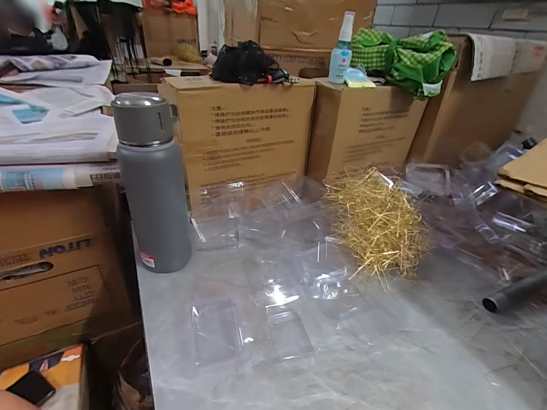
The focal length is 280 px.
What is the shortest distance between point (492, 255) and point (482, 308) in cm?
12.6

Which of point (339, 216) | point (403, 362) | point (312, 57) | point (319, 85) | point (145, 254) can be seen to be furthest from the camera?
point (312, 57)

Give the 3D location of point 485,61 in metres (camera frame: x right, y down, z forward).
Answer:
(0.462, -0.312, 0.601)

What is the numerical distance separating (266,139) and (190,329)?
0.376 metres

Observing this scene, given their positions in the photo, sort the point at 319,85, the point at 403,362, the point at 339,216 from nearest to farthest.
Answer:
the point at 403,362 < the point at 339,216 < the point at 319,85

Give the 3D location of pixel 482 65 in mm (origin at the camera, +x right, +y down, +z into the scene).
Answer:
(450, -299, 594)

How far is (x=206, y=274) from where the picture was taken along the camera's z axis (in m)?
0.467

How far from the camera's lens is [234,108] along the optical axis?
0.499 meters

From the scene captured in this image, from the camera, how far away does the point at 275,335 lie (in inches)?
15.15

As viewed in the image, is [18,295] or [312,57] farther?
[312,57]

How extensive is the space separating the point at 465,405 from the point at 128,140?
518mm

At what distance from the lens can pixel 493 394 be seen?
1.125ft

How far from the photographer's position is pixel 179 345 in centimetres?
36.3

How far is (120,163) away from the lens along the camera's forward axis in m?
0.377

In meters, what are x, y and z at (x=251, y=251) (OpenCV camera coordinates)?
(-0.042, 0.090, 0.532)

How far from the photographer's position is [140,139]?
0.343 meters

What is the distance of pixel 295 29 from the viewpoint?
27.87 inches

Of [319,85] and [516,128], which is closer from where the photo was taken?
[319,85]

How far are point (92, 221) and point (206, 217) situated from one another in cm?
22.0

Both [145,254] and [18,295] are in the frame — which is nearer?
[145,254]

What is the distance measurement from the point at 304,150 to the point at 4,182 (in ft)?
1.713

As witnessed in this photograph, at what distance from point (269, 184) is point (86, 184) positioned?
34.6 centimetres

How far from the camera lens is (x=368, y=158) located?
0.677 meters
